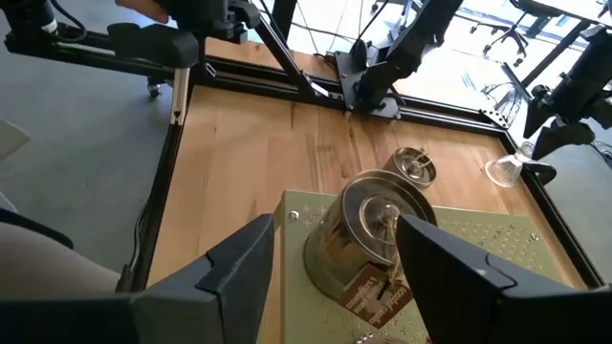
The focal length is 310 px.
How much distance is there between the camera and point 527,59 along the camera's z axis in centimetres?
317.4

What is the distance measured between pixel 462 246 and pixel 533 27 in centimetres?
472.1

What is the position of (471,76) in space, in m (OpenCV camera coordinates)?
(1.401, -0.831, 2.707)

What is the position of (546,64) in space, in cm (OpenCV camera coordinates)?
(207.0, -94.7, 271.4)

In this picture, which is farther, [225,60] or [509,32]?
[509,32]

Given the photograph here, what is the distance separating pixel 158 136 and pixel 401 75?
49.61 inches

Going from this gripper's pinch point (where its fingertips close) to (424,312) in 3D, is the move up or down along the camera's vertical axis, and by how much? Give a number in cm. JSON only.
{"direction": "down", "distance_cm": 2.1}

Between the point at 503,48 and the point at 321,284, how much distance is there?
3908mm

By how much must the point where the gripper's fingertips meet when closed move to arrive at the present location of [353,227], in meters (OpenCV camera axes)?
(0.016, 0.018, 0.091)

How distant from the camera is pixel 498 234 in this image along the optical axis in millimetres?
351

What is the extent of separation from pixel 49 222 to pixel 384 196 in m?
1.352

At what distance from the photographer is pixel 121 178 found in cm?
129.2

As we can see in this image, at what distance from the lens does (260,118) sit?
575 millimetres

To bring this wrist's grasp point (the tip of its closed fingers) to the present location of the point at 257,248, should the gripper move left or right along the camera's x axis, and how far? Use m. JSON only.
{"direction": "left", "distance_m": 0.025}

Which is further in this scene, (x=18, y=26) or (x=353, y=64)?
(x=353, y=64)

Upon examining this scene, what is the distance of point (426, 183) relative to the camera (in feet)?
1.527

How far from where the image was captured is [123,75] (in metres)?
1.636

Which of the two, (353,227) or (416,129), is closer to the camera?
(353,227)

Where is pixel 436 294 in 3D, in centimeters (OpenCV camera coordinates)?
(3.2, 3.2, 7.9)

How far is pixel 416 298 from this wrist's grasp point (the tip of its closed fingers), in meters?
0.033

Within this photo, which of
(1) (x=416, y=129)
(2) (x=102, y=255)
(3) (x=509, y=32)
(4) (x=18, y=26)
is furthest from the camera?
(3) (x=509, y=32)

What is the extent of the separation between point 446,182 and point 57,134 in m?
1.560

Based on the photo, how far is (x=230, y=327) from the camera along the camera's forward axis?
0.064m

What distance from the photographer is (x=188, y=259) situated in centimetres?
38.9

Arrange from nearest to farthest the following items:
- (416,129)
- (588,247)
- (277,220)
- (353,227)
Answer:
(353,227), (277,220), (416,129), (588,247)

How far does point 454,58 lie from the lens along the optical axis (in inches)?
110.52

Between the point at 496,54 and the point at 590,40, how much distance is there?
3.189 metres
